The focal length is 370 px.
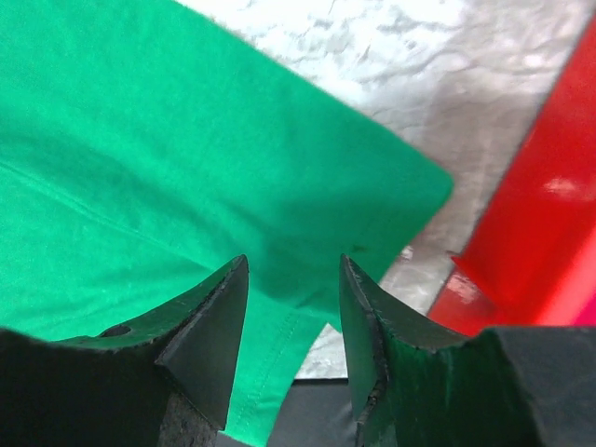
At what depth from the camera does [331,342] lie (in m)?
0.220

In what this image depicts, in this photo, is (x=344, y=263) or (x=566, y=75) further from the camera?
(x=566, y=75)

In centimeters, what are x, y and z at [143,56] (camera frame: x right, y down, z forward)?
(-6.6, -6.7, 14.7)

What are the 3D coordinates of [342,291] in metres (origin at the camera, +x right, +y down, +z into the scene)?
(0.014, 0.026, 0.138)

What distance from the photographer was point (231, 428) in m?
0.219

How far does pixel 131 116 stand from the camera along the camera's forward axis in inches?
6.14

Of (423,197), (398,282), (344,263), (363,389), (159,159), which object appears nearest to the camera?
(363,389)

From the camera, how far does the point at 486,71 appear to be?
168 millimetres

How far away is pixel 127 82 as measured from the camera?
0.150m

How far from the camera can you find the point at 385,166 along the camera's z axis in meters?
0.178

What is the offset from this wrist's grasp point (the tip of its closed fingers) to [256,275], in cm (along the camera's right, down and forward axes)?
(-2.0, 0.9, 4.1)

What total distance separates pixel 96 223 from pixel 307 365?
5.63 inches

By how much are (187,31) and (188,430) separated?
141 millimetres

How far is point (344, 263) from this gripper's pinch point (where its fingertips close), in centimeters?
2.2

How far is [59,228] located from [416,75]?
181 millimetres

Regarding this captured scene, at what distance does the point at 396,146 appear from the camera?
6.90 inches

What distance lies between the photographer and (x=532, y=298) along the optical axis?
13.7 centimetres

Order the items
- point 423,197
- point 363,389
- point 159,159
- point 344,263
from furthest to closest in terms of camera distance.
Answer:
point 423,197 → point 159,159 → point 344,263 → point 363,389

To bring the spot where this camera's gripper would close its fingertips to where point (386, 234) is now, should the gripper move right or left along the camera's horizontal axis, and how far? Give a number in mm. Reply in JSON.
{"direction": "right", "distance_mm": 46}

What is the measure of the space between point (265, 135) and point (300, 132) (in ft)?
0.052

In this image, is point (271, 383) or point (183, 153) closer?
point (183, 153)

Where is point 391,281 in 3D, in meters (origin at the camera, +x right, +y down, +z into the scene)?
(0.049, 0.034, 0.208)

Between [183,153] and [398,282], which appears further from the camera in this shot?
[398,282]

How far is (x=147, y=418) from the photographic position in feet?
0.206

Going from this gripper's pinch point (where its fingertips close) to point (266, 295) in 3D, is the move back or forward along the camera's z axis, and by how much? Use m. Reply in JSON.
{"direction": "forward", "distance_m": 0.048}

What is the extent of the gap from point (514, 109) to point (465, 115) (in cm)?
2.5

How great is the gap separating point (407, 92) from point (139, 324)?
0.476 feet
